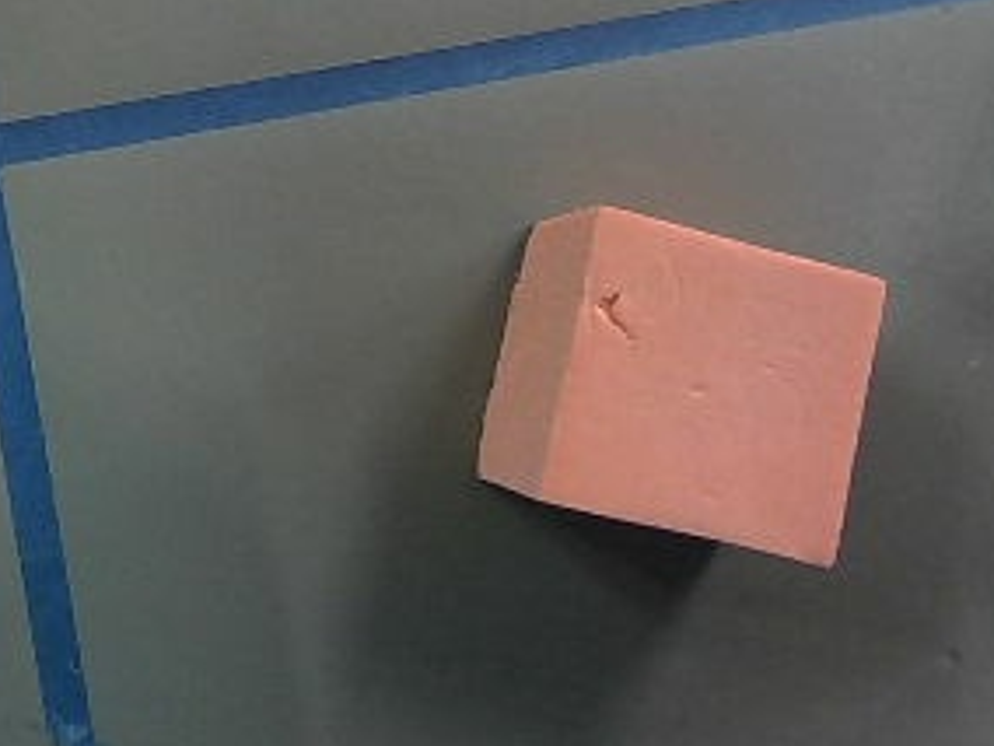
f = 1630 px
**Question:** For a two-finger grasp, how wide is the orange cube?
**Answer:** 7.6 cm

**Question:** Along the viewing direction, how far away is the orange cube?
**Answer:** 32.9 cm

